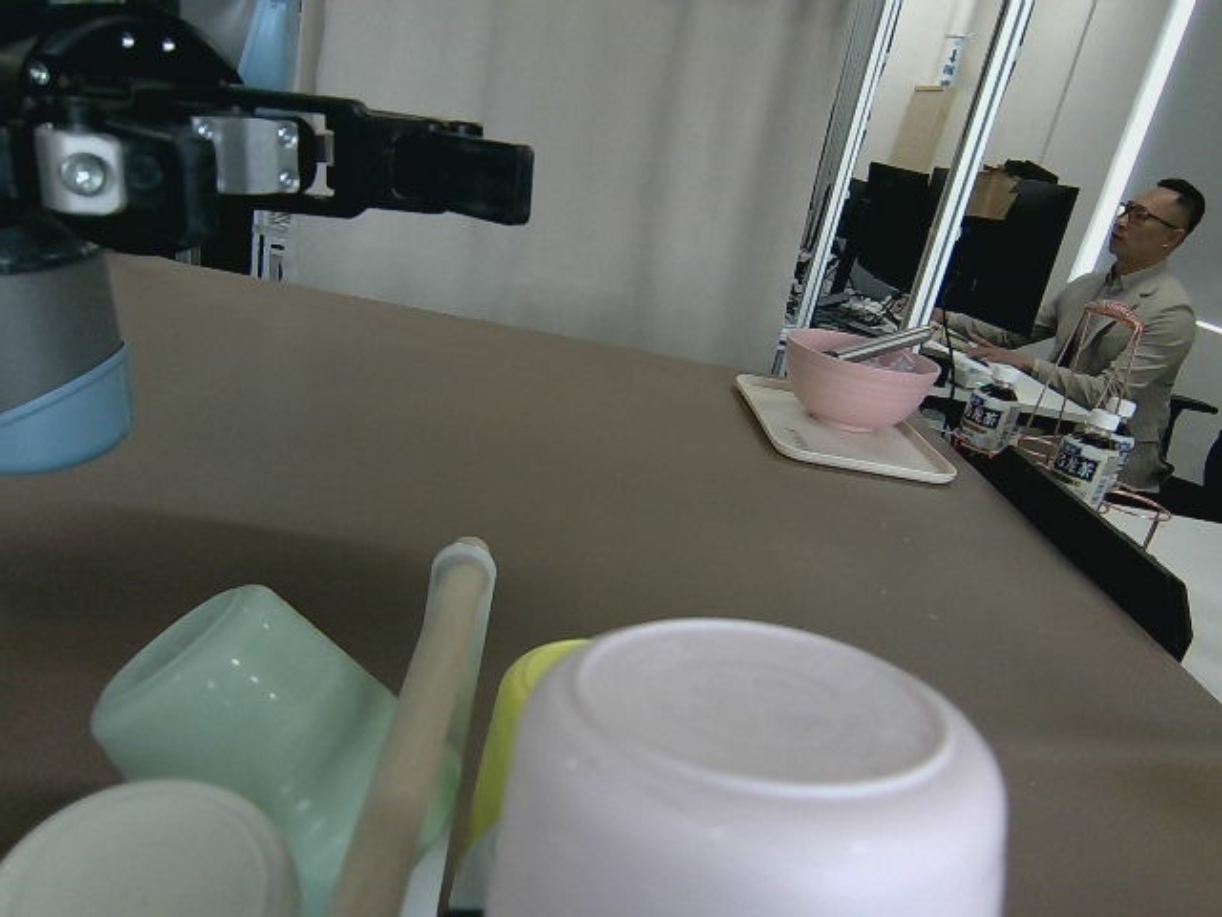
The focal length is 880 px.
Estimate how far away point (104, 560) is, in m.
0.547
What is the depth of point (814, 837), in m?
0.077
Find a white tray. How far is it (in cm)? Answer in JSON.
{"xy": [898, 449], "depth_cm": 108.6}
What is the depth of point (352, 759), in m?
0.238
